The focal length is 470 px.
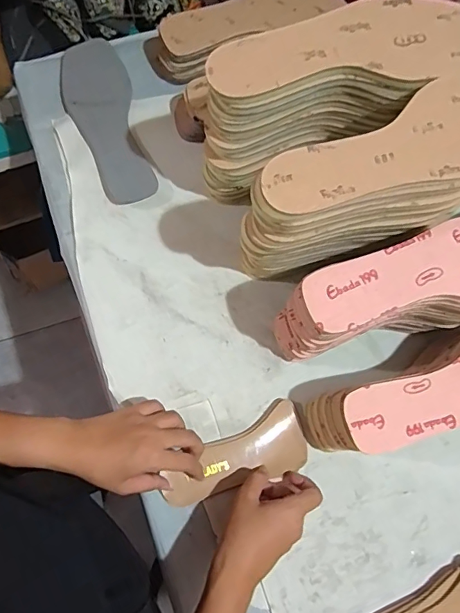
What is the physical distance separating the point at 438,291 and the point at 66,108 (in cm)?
48.5

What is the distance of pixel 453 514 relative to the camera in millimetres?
498

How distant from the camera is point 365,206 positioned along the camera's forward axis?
0.393m

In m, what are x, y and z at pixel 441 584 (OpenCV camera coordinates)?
(0.203, 0.270, 0.466)

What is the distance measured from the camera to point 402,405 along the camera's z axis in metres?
0.438

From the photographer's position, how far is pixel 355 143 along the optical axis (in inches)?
14.76

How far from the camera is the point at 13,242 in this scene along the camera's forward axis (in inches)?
45.36

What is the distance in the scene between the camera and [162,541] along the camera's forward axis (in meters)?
0.458

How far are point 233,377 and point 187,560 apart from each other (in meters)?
0.188

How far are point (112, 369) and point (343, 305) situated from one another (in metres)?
0.250

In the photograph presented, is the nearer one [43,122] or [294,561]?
[294,561]

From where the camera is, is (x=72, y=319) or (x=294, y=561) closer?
(x=294, y=561)

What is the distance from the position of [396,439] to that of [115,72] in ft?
1.756

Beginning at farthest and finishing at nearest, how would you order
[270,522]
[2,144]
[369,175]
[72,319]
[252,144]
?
[72,319], [2,144], [252,144], [270,522], [369,175]

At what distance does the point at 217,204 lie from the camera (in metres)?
0.586

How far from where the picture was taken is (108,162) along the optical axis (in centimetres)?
56.8

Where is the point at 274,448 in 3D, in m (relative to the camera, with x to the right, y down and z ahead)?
(0.045, 0.150, 0.498)

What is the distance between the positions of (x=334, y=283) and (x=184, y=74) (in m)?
0.373

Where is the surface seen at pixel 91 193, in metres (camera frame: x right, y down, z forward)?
(-0.166, -0.135, 0.559)

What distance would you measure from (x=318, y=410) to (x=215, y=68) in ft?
1.062

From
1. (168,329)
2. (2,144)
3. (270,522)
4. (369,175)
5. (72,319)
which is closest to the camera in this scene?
(369,175)

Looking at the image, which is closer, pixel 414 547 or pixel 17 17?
pixel 414 547

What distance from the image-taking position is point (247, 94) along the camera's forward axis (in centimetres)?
39.2
